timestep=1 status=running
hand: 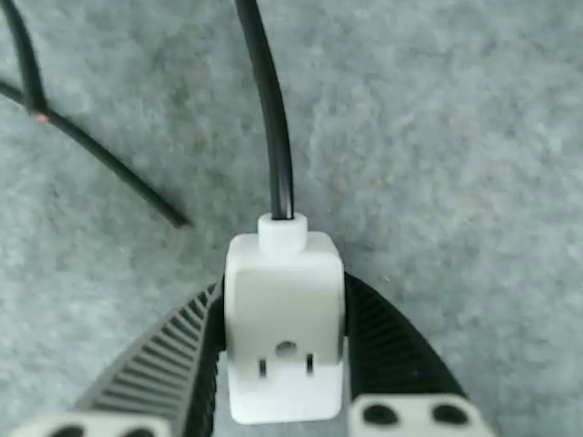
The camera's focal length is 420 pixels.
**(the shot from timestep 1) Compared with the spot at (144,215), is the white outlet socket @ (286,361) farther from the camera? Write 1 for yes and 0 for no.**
0

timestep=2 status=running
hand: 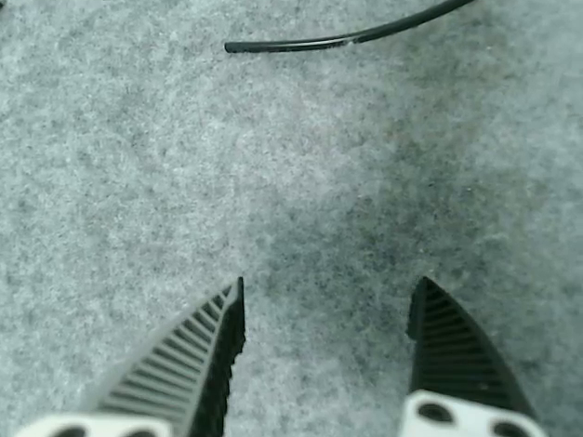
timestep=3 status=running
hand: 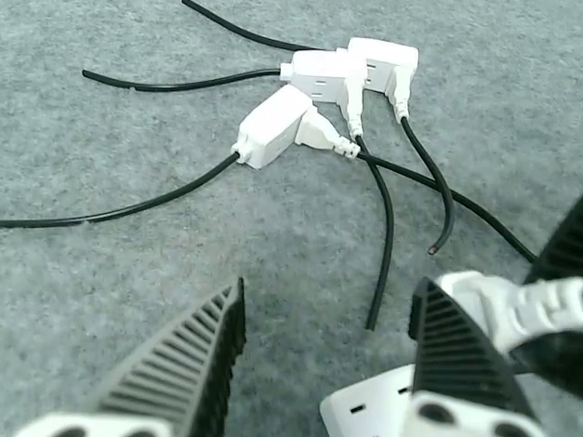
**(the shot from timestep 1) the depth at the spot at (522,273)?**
4.7 inches

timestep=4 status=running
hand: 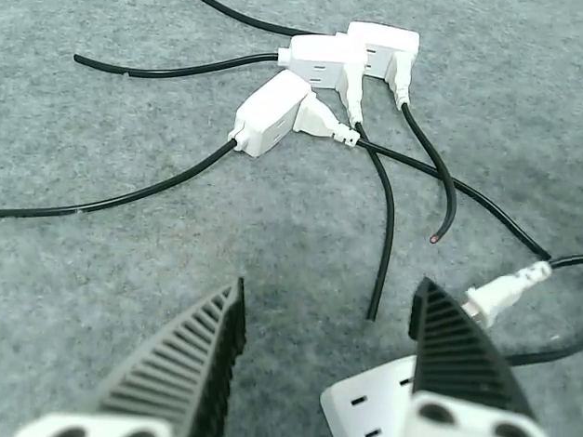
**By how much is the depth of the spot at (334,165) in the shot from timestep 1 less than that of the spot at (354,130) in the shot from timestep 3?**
5.8 inches

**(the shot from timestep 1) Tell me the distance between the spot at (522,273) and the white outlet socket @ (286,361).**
2.8 inches

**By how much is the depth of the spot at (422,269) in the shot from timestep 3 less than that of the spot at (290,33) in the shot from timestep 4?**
3.3 inches

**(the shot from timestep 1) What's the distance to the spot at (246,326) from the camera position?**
4.0 inches

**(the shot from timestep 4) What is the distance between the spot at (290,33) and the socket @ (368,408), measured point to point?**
10.2 inches

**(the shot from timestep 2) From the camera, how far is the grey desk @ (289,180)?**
6.0 inches

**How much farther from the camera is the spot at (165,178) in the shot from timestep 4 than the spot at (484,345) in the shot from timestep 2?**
5.2 inches

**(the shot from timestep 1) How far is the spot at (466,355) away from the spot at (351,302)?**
1.9 inches

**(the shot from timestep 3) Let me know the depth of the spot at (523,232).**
10.0 inches

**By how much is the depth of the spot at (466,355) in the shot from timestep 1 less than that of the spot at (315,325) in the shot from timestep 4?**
2.5 inches

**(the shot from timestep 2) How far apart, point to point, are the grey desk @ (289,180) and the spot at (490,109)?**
2.9 inches

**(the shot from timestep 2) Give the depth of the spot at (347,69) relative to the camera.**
6.0 inches

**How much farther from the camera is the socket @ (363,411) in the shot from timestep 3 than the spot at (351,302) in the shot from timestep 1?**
2.2 inches

